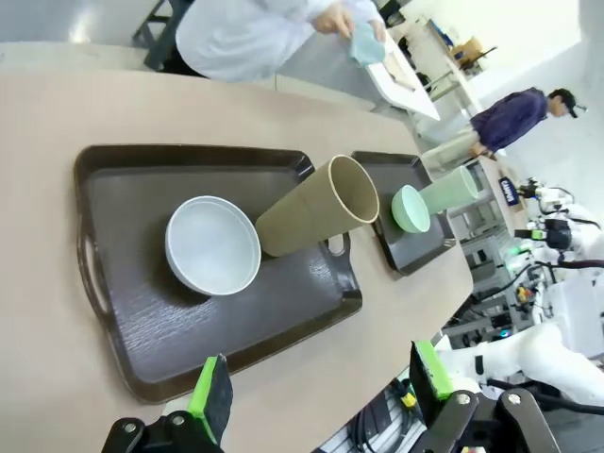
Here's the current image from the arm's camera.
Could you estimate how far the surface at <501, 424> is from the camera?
Approximately 0.075 m.
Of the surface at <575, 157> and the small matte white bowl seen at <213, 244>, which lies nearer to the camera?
The small matte white bowl seen at <213, 244>.
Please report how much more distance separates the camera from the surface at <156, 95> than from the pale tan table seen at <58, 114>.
Approximately 0.130 m.
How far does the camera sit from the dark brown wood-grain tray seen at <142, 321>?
Approximately 0.335 m.
